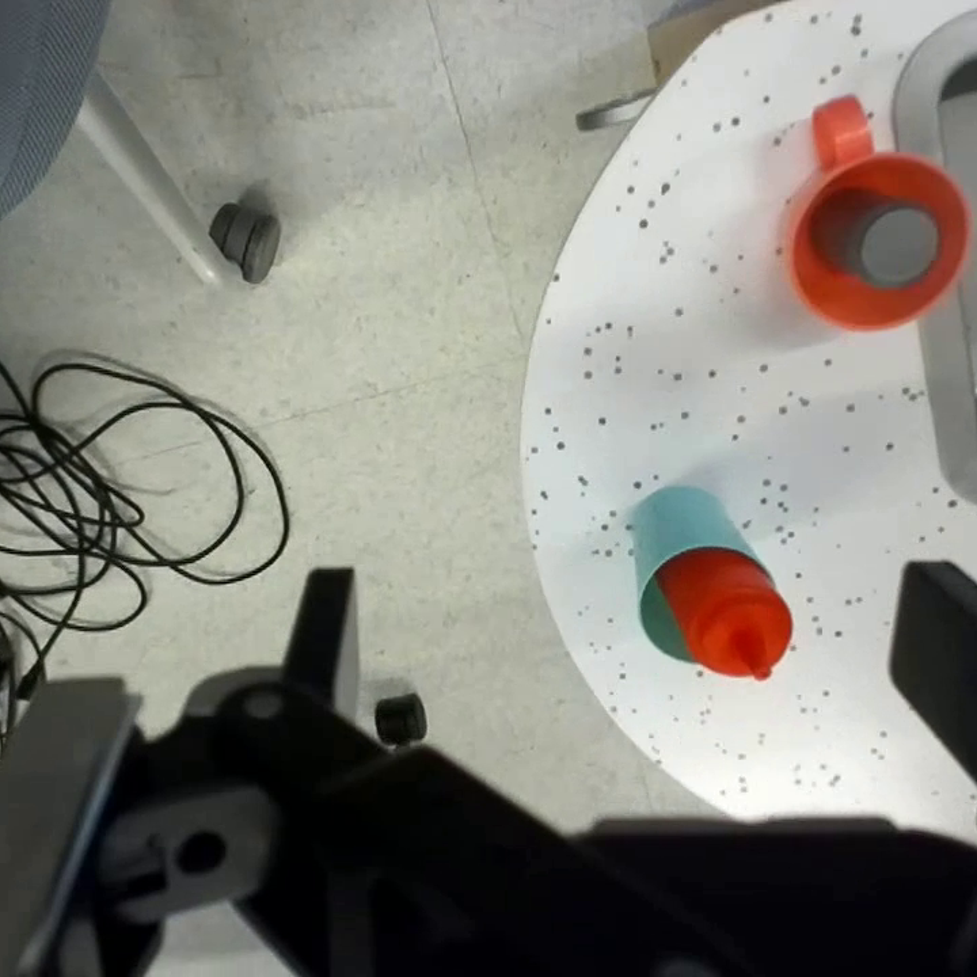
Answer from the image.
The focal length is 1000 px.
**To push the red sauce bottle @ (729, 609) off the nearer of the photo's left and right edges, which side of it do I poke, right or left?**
left

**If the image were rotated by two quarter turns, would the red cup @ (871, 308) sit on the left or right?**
left

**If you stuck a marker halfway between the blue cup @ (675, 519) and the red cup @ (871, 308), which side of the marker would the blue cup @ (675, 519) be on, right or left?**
left

